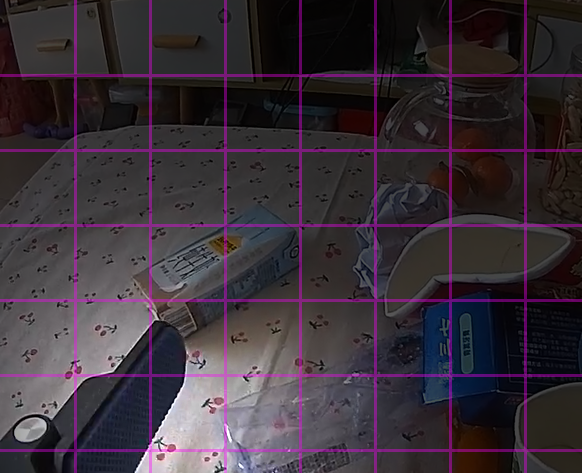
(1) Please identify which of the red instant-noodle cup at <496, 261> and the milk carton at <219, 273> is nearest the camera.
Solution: red instant-noodle cup
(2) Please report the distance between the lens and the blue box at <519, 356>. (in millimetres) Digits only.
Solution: 204
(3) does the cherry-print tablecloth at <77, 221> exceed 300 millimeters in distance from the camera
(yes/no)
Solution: yes
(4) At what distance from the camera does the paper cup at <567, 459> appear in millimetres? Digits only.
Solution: 190
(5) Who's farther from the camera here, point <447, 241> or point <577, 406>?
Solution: point <447, 241>
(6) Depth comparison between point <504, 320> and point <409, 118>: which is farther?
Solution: point <409, 118>
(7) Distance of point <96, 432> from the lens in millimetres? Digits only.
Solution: 76
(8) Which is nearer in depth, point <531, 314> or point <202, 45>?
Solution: point <531, 314>
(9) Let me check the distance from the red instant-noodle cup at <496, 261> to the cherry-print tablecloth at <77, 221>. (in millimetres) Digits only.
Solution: 393
